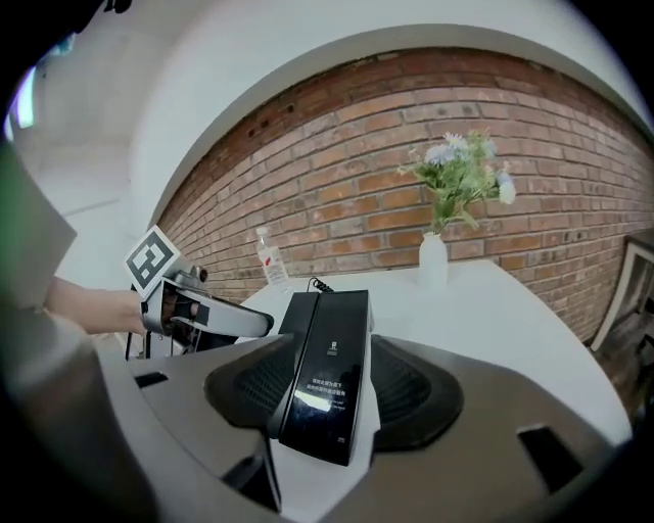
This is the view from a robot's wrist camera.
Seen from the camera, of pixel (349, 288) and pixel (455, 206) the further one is pixel (349, 288).
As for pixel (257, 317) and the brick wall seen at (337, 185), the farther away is the brick wall seen at (337, 185).
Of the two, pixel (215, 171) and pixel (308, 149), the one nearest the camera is pixel (308, 149).
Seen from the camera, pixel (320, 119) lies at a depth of 15.7 inches.
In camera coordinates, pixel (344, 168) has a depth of 17.1 inches.
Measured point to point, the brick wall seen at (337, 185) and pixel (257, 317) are 17.3 inches apart.
